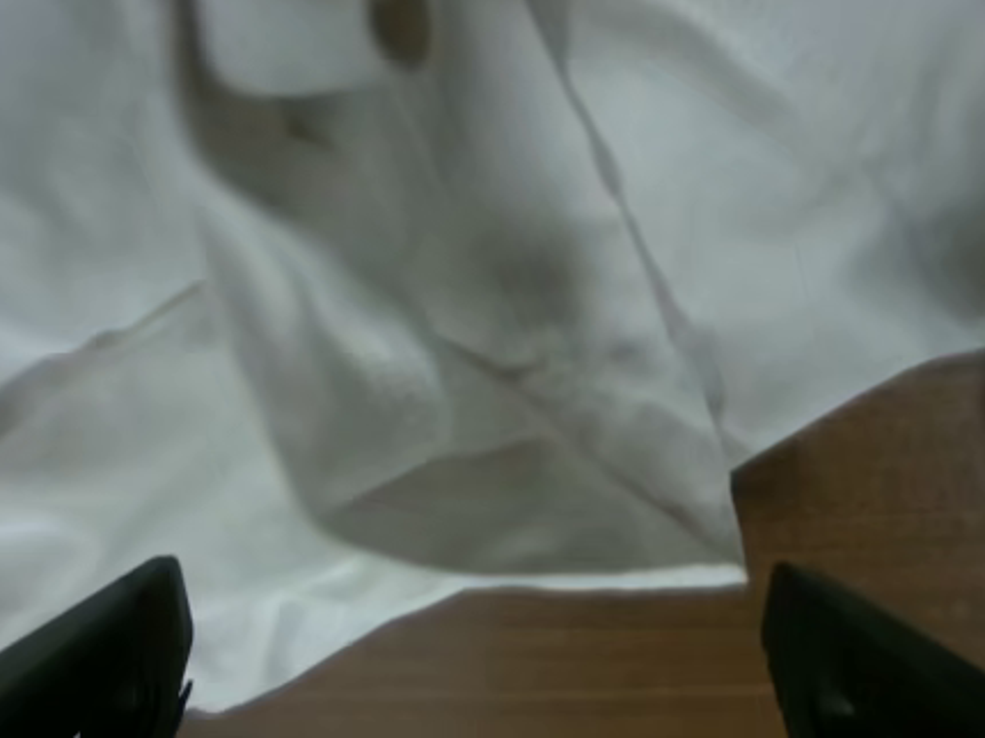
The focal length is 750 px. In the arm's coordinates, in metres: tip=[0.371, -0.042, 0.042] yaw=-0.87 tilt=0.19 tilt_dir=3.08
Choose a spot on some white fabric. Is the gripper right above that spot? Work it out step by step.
White fabric: at (365, 340)
Going straight down, the gripper lands at: (530, 355)
Offset right in the image ≈ -0.032 m
Offset up in the image ≈ 0.001 m
Image right, in the arm's axes = (cos(yaw), sin(yaw)) = (cos(-0.87), sin(-0.87)) = (0.645, -0.764)
Image up, in the arm's axes = (-sin(yaw), cos(yaw)) = (0.764, 0.645)
Move = offset right · image right + offset up · image up = -0.032 · (0.645, -0.764) + 0.001 · (0.764, 0.645) = (-0.020, 0.025) m
New position = tip + move = (0.371, -0.042) + (-0.020, 0.025) = (0.351, -0.017) m
Distance to move = √((-0.020)² + 0.025²) = 0.032 m
Lined up (within 0.02 m)? 0.032 ≥ 0.02, so no
